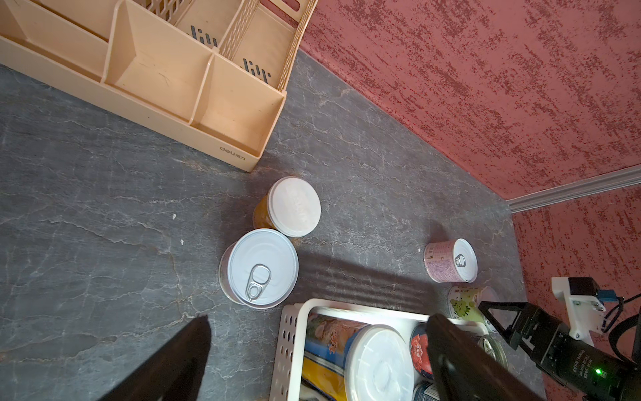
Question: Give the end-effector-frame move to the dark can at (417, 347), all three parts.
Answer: Right: 16.0cm, down: 27.5cm and forward: 15.9cm.

